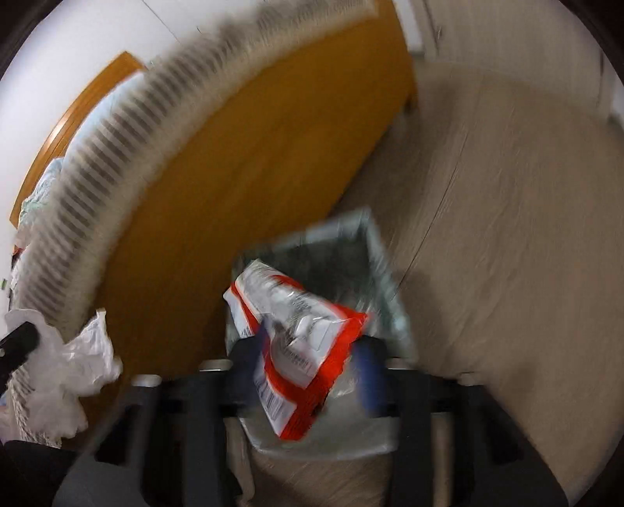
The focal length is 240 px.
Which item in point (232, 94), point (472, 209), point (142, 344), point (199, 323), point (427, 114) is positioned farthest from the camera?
point (427, 114)

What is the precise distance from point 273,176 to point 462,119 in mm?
605

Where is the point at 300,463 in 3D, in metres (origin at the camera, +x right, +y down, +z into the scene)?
(-0.020, 0.396, 0.343)

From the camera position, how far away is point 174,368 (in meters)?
0.33

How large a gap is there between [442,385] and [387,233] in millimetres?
439

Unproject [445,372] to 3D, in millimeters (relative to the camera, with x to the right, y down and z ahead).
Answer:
(226, 190, 324)

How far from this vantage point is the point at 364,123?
1.478ft

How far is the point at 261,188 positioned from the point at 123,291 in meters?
0.23

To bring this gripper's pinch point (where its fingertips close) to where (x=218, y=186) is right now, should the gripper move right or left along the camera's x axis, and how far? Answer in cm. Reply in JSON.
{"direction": "left", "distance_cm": 11.6}

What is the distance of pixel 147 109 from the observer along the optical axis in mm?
162

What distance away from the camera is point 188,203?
0.25 m

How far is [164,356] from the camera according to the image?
30.5 cm

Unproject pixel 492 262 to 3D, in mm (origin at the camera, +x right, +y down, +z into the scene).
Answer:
(342, 5, 358)

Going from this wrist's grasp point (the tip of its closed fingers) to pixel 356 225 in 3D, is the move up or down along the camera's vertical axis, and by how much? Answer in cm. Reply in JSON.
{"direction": "up", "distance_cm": 7.7}

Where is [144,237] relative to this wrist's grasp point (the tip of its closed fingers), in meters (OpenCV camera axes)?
(-0.189, -0.061, 0.094)

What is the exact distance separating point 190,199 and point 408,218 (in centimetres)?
41.2

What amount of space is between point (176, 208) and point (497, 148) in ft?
2.31

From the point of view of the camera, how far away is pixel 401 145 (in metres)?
0.56

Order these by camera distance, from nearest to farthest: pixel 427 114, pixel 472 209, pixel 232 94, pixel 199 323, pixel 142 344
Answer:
pixel 232 94, pixel 142 344, pixel 199 323, pixel 472 209, pixel 427 114

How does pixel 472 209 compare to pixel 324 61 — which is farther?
pixel 472 209

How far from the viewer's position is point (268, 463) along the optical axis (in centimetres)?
36.1

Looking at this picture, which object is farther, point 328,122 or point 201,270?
point 328,122

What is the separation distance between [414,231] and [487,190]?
0.686ft

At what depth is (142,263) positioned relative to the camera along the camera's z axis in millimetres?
234

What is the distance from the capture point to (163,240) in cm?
24.6

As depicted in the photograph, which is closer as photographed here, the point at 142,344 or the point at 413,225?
the point at 142,344

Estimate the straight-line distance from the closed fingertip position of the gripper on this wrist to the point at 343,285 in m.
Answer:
0.28
